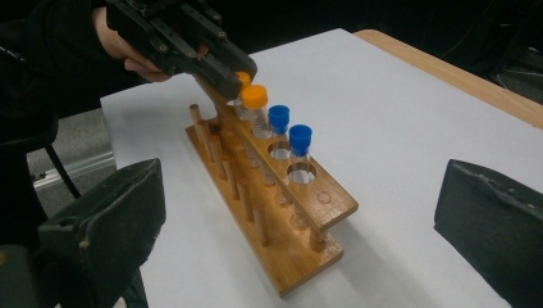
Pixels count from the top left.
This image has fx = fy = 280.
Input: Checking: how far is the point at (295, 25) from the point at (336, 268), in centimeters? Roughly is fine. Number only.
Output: 127
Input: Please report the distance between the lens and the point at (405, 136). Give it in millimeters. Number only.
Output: 367
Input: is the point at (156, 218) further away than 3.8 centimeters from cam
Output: Yes.
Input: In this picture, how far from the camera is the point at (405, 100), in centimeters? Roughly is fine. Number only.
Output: 42
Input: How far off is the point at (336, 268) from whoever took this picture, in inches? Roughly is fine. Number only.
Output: 10
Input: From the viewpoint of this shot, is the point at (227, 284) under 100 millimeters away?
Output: No.
